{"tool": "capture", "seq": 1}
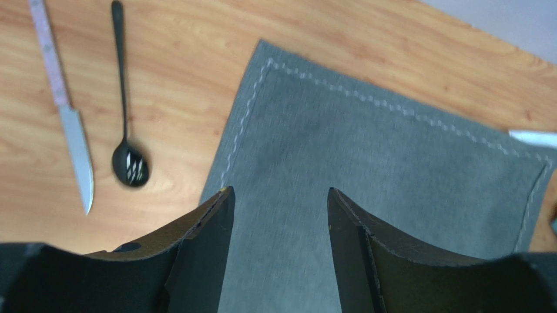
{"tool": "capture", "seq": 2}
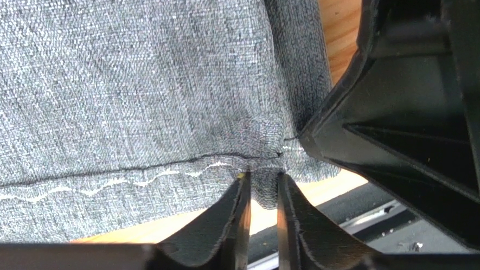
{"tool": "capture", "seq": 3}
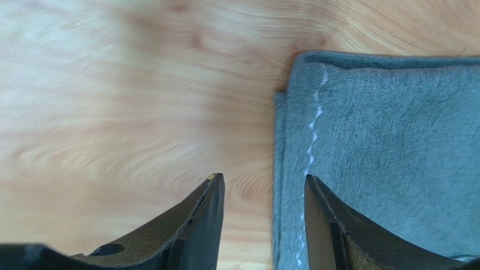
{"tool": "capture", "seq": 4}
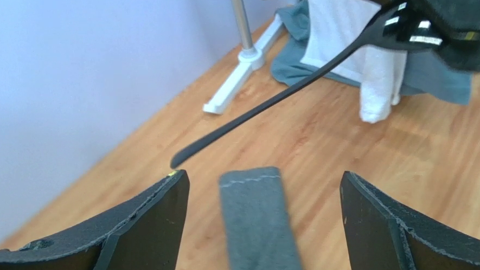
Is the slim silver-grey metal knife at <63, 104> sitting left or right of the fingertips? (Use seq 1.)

left

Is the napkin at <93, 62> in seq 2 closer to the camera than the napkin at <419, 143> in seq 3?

yes

